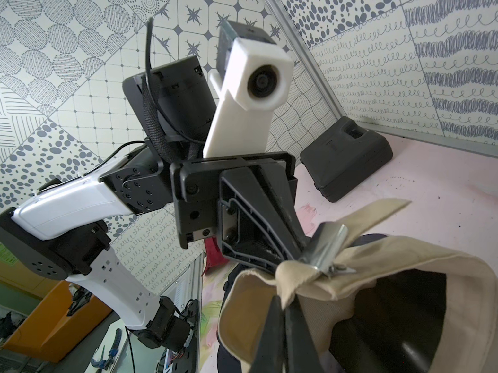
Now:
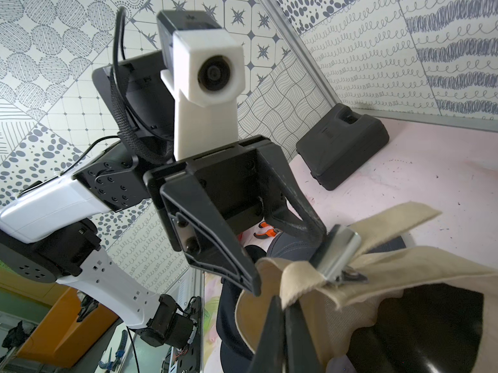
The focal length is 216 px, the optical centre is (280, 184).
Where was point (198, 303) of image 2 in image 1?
[196, 307]
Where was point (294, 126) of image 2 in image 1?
[299, 135]
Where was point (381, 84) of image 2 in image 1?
[387, 102]
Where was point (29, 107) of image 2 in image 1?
[40, 103]
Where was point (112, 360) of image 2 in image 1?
[105, 358]
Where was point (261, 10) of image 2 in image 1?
[273, 21]
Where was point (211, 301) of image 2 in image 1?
[208, 305]
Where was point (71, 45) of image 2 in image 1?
[86, 45]
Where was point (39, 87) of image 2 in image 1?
[51, 84]
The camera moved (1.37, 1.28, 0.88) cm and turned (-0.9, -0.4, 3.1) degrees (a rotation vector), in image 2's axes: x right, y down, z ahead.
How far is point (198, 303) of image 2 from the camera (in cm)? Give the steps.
Match in image 1: (196, 307)
Lens distortion: small, but non-square pixels can throw off triangulation
Depth by eye: about 62.7 cm
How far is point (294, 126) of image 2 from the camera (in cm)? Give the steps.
Match in image 1: (299, 135)
Lens distortion: small
Without the rotation = (299, 135) rotated by (0.9, 0.4, -3.1) degrees = (298, 130)
Disparity in x = 298 - 294 = 4 px, too small to triangulate
Depth by eye: about 80.5 cm
